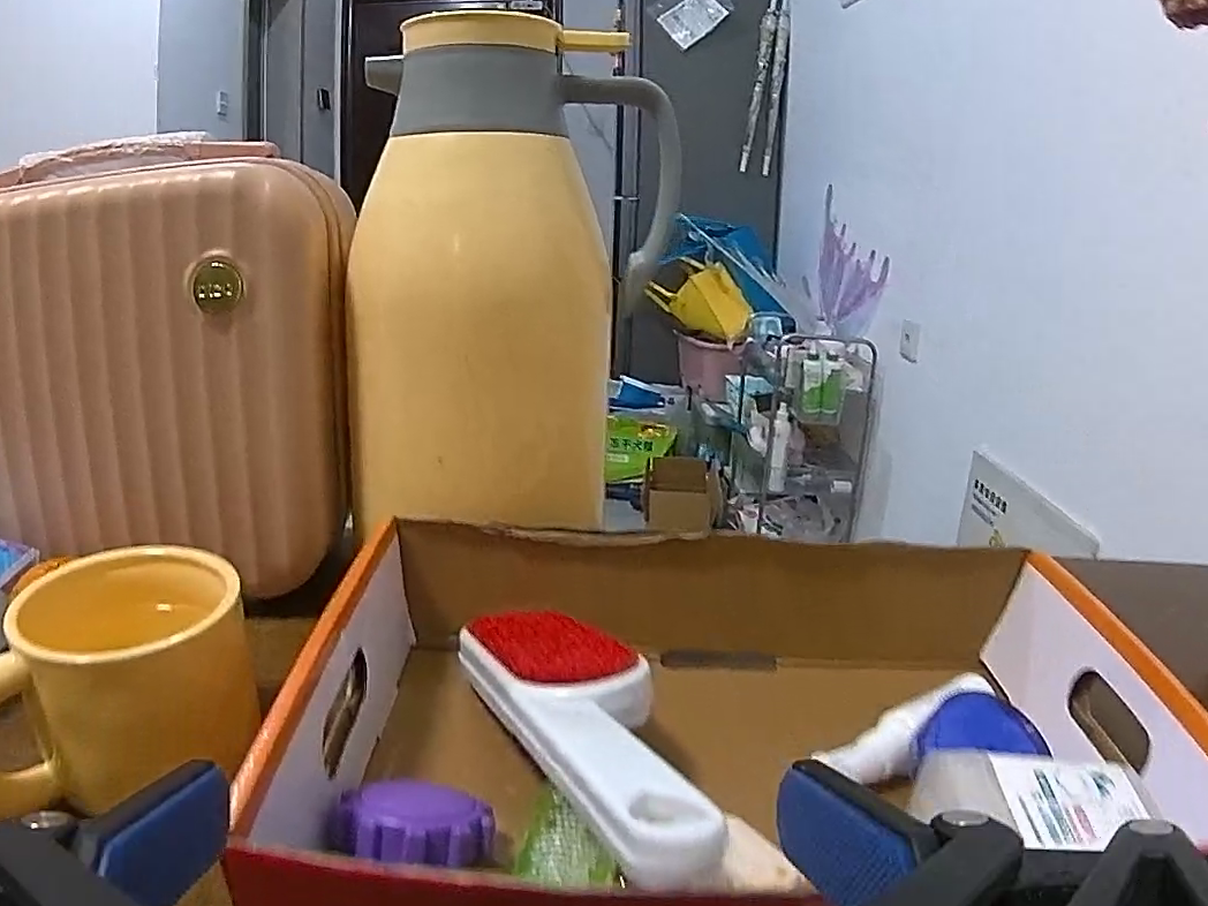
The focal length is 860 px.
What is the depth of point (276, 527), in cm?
42.8
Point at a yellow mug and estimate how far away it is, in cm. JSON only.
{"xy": [128, 663], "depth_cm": 27.1}
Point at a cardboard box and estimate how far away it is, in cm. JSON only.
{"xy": [679, 487], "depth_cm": 216.8}
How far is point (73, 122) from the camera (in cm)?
222.6
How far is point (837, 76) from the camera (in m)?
2.021
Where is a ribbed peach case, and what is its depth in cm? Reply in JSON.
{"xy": [45, 387], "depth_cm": 39.7}
